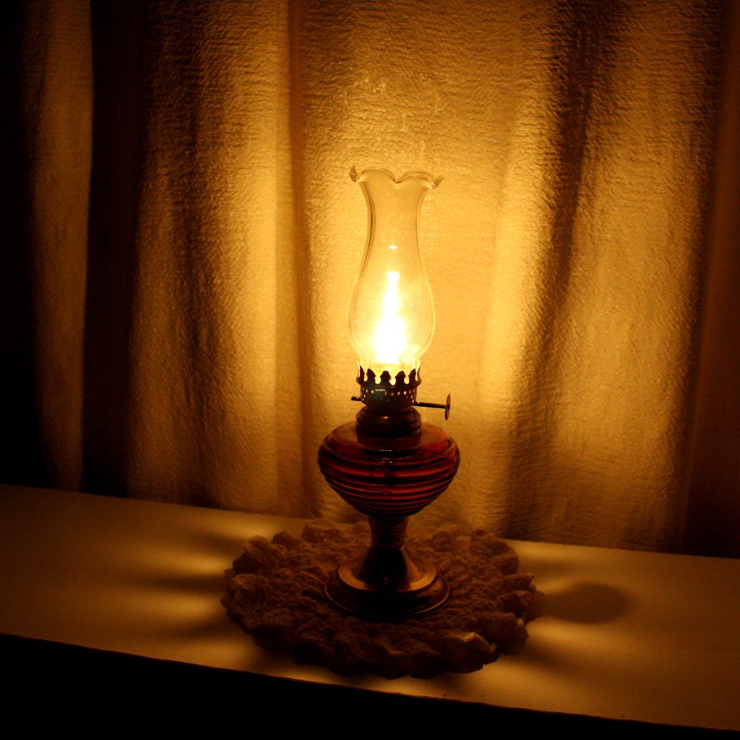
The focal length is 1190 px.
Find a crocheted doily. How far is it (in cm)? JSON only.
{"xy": [379, 646], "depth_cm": 78.7}
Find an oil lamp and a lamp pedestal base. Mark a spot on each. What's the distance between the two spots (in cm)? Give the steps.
Oil lamp: pixel (389, 415), depth ≈ 83.5 cm
Lamp pedestal base: pixel (389, 513), depth ≈ 83.4 cm
Difference across the image ≈ 6.8 cm
Depth difference = 83.5 − 83.4 = 0.1 cm
Distance = √(difference across the image² + depth difference²) = √(6.8² + 0.1²) = 6.8 cm
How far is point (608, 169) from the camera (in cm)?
90.8
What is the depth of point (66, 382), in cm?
105.5
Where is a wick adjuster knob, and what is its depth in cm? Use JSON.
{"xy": [425, 405], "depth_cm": 85.8}
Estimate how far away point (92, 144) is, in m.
1.004
